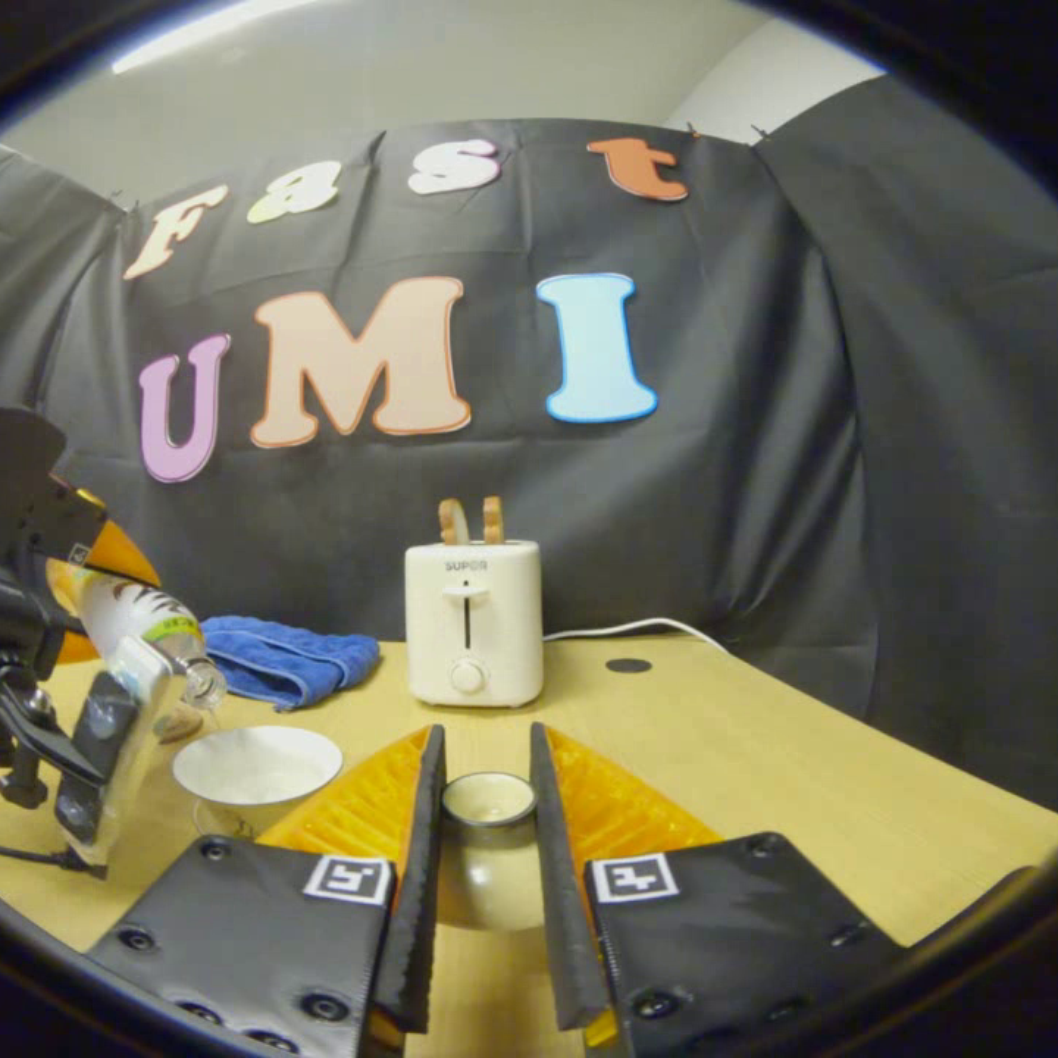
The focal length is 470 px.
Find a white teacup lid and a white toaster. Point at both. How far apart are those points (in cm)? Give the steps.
White teacup lid: at (488, 853), depth: about 9.4 cm
White toaster: at (473, 622), depth: about 44.6 cm
Offset in the image plane: about 1.7 cm
Depth offset = 44.6 - 9.4 = 35.2 cm
Total distance = sqrt(offset in the image plane^2 + depth offset^2) = sqrt(1.7^2 + 35.2^2) = 35.2 cm
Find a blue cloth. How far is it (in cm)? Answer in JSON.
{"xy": [282, 659], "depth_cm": 47.4}
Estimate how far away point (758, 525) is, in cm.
68.5
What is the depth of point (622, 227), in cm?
69.6
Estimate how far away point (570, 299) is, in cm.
71.6
